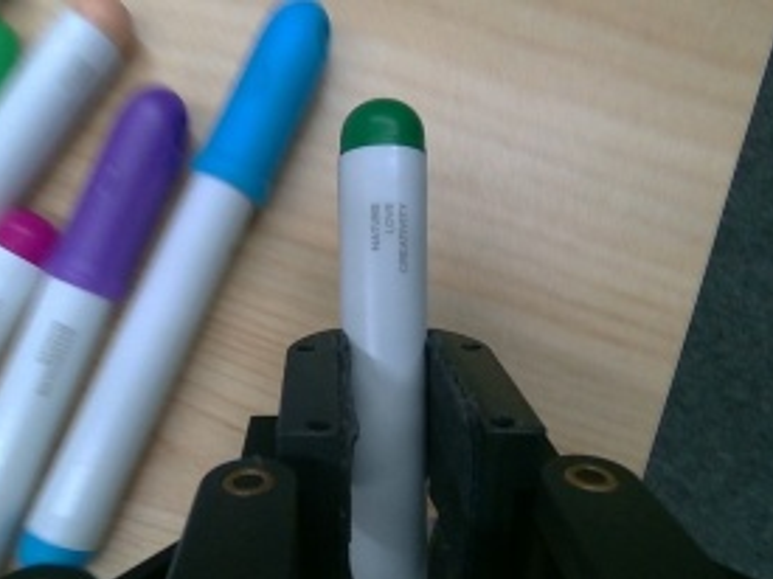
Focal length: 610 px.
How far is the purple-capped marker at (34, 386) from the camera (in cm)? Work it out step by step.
True size ~ 1.5 cm
Edge pixels: (1, 371), (72, 403)
Apparent size = sqrt((72 - 1)**2 + (403 - 371)**2) = 78 px
Depth = focal length * true size / apparent size = 610 * 1.5 / 78 = 11.7 cm
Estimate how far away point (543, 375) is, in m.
0.140
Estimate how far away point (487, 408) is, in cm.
7.7
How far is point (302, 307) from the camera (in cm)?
14.1
